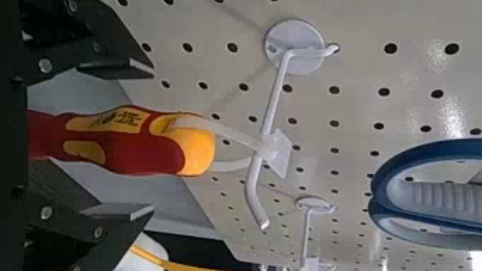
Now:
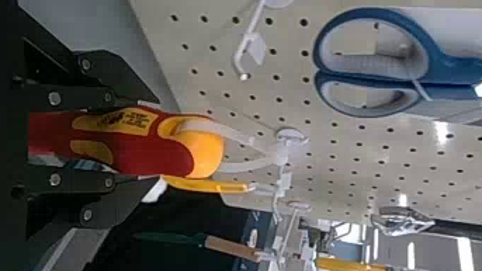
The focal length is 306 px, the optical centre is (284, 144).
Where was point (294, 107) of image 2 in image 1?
[318, 177]
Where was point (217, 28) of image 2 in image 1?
[219, 96]
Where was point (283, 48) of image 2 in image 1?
[306, 117]
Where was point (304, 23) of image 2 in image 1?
[334, 90]
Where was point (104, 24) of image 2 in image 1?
[86, 83]
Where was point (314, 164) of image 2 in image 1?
[340, 230]
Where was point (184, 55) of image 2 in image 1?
hidden
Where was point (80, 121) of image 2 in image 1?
moved
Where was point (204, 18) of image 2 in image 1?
[203, 85]
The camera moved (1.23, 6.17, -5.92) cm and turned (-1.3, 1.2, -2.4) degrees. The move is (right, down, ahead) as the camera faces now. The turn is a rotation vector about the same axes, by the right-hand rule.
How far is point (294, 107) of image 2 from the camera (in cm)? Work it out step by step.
In image 1: (318, 177)
Lens distortion: small
With the camera's turn undone = (318, 177) rotated by (1.3, -1.2, 2.4) degrees = (310, 171)
Parallax in y = 171 − 107 = 64 px
Pixels from centre = 171 − 144 = 27 px
Depth = (focal length × move down − pixels from centre × move ahead) / parallax = (306 × 6.17 − 27 × (-5.92)) / 64 = (1888.02 − (-159.84)) / 64 = 2047.86 / 64 = 32.0 cm
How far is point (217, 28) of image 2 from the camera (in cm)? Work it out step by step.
In image 1: (219, 96)
Lens distortion: small
With the camera's turn undone = (219, 96) rotated by (1.3, -1.2, 2.4) degrees = (214, 86)
Parallax in y = 86 − 28 = 58 px
Pixels from centre = 86 − 144 = -58 px
Depth = (focal length × move down − pixels from centre × move ahead) / parallax = (306 × 6.17 − (-58) × (-5.92)) / 58 = (1888.02 − 343.36) / 58 = 1544.66 / 58 = 26.6 cm
